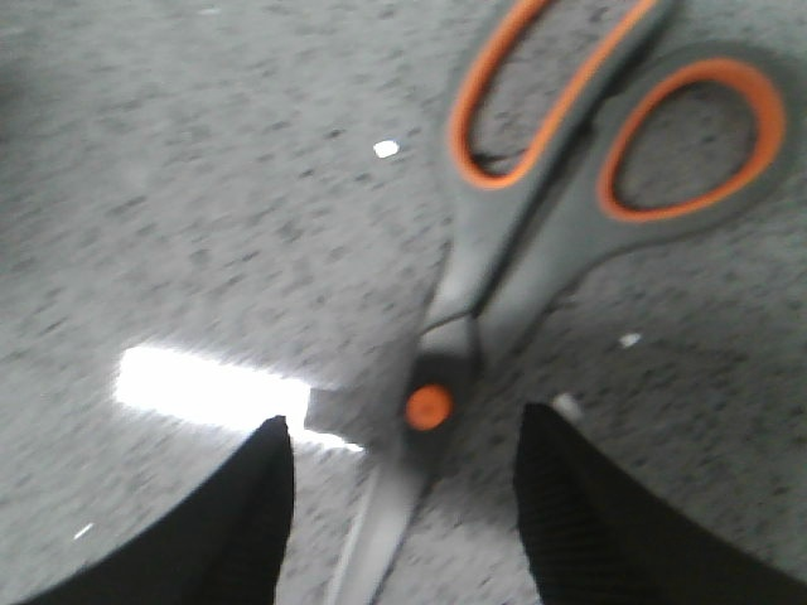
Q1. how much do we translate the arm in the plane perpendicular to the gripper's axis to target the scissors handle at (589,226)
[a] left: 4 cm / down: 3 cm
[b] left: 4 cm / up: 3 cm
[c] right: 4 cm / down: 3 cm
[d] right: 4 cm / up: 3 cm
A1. d

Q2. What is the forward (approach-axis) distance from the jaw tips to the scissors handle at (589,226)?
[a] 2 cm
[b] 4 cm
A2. b

